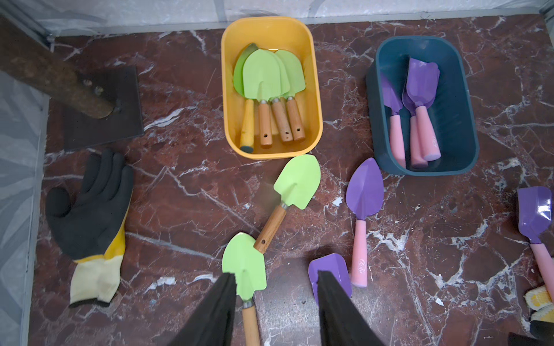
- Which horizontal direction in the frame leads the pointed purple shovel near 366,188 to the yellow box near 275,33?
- Left
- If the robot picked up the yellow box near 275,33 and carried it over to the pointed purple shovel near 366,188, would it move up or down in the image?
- Down
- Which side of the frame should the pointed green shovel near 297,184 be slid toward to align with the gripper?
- Left
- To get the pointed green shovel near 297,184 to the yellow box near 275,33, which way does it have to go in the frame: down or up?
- Up
